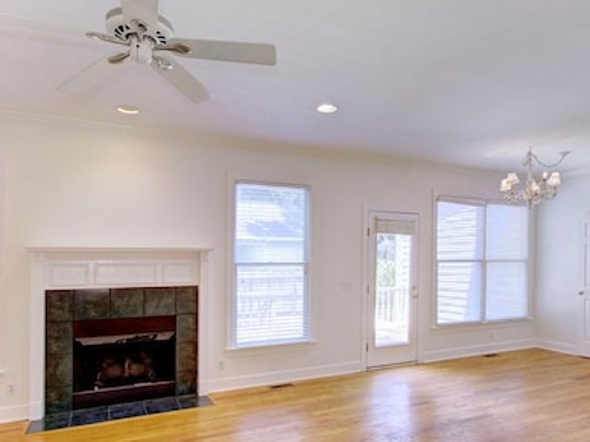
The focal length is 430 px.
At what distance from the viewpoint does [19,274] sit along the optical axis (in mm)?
3757

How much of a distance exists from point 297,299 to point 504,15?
354 centimetres

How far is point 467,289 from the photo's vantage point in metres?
6.14

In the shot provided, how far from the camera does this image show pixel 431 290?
5774mm

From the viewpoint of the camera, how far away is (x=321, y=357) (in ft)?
16.4

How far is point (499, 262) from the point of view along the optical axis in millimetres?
6414

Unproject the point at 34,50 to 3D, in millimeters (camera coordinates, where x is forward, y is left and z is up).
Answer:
(2666, 1579, 1022)

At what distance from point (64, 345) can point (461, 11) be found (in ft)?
13.1

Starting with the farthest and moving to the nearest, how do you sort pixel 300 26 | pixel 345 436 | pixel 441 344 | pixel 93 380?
pixel 441 344
pixel 93 380
pixel 345 436
pixel 300 26

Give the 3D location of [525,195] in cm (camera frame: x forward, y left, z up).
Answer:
(473, -254, 27)

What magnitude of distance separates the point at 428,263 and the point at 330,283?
60.7 inches

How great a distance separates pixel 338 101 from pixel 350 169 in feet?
6.28

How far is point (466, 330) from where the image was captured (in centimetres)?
602

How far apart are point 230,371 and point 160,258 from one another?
1.43m

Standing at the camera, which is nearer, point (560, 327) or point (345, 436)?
point (345, 436)

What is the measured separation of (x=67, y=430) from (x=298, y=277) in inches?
106

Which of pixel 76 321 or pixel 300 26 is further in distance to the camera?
pixel 76 321

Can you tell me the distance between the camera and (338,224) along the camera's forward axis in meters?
5.21

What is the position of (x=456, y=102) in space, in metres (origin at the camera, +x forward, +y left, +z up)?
(3.49, -1.30, 0.94)

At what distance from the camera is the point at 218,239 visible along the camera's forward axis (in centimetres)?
457

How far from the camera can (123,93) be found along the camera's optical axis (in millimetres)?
3406

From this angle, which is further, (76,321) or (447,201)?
(447,201)

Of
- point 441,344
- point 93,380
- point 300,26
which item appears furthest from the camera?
point 441,344
